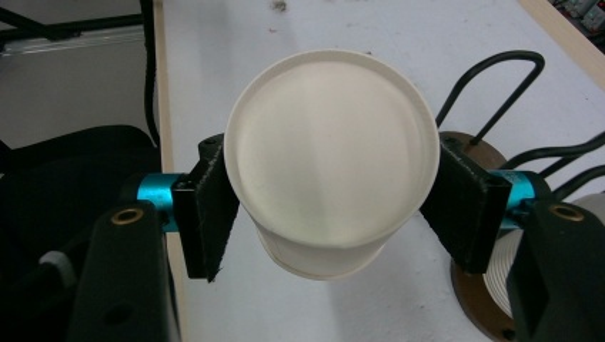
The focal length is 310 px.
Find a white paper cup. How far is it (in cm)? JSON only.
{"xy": [333, 138], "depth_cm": 9.4}
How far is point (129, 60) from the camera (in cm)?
133.2
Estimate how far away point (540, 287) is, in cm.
6.4
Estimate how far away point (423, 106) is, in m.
0.093
